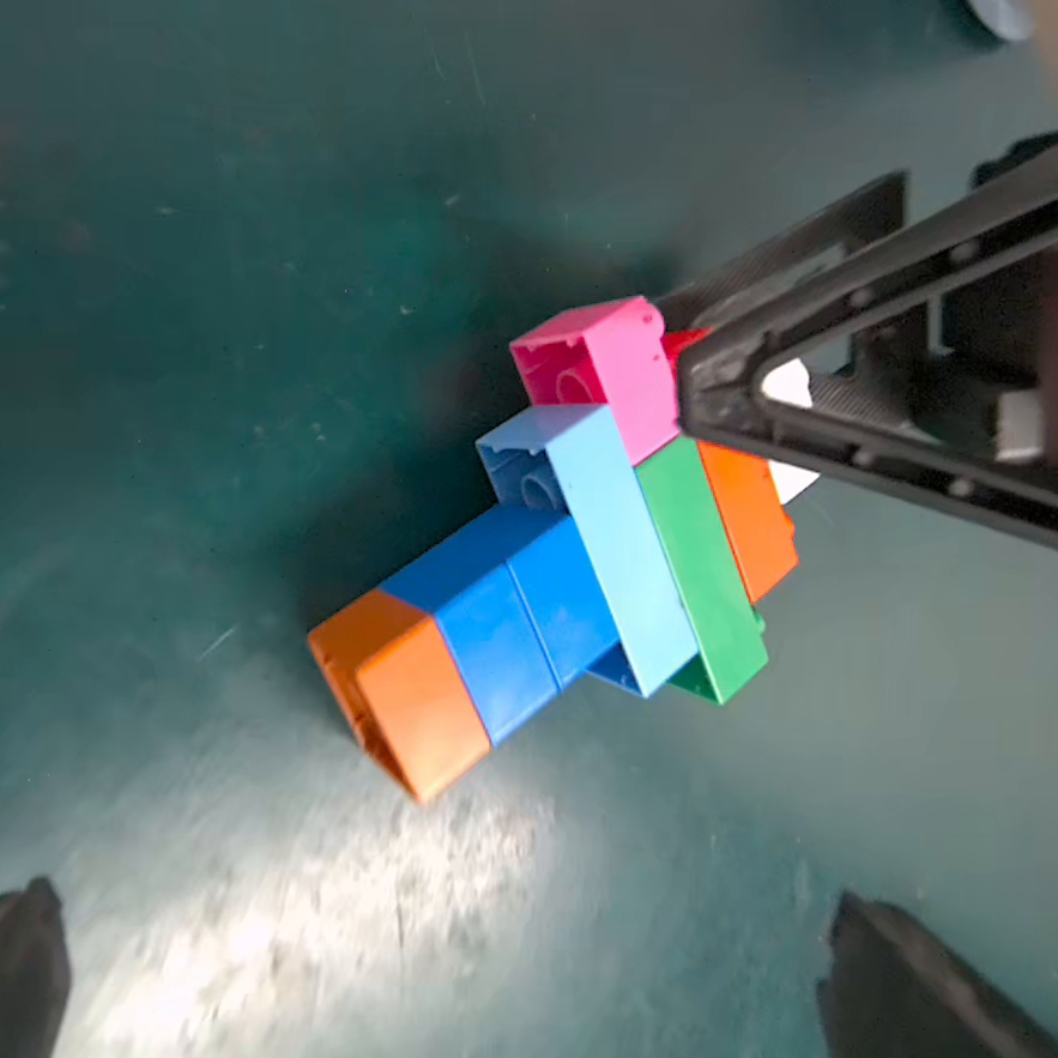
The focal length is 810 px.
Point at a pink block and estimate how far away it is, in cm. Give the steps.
Position in the image: (592, 358)
Edges: (531, 401), (672, 372)
Size in pixels = sqrt((672 - 531)**2 + (401 - 372)**2) = 144 px
Physical size ~ 3.4 cm
Distance = focal length * physical size / size in pixels = 810 * 3.4 / 144 = 19.1 cm
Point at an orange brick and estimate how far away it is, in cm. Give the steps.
Position in the image: (384, 653)
Edges: (354, 602), (451, 784)
Size in pixels = sqrt((451 - 354)**2 + (784 - 602)**2) = 206 px
Physical size ~ 4.1 cm
Distance = focal length * physical size / size in pixels = 810 * 4.1 / 206 = 16.1 cm
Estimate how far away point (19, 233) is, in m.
0.15
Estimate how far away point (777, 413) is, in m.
0.18
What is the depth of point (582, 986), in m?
0.22
